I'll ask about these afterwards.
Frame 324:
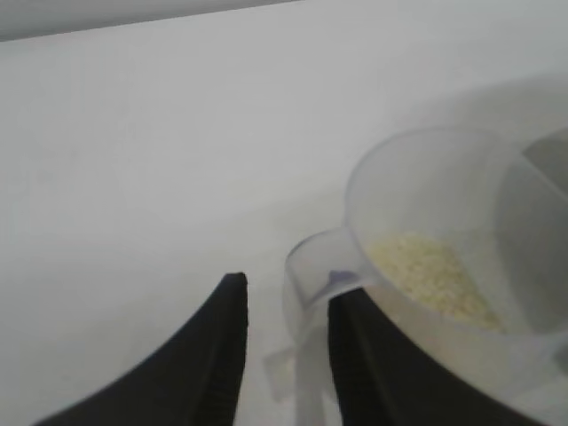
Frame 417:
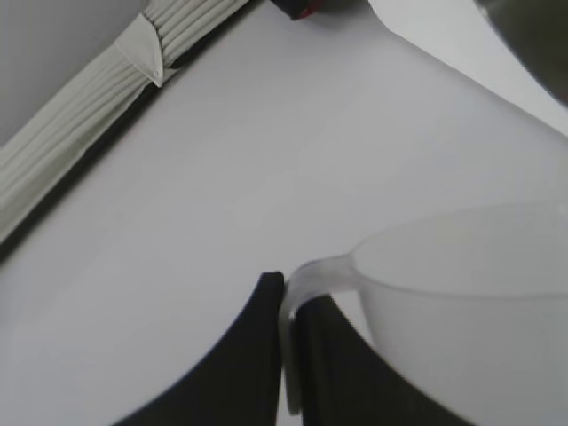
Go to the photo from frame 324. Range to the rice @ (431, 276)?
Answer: Seen from the camera, the rice @ (431, 276) lies at a depth of 19.8 cm.
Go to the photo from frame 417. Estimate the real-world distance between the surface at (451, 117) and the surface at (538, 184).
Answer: Straight-line distance, the surface at (451, 117) to the surface at (538, 184): 15.2 cm.
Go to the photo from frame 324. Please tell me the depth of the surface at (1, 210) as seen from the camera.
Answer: Looking through the camera, the surface at (1, 210) is about 22.1 cm away.
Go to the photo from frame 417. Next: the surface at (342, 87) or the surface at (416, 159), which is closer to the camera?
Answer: Looking at the surface at (342, 87) and the surface at (416, 159), the camera sits closer to the surface at (416, 159).
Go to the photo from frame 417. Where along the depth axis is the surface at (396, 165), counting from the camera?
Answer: By my estimate, the surface at (396, 165) is 57.4 cm from the camera.
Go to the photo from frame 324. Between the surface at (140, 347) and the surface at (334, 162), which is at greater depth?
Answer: Checking the surface at (140, 347) against the surface at (334, 162), the farther from the camera turns out to be the surface at (334, 162).
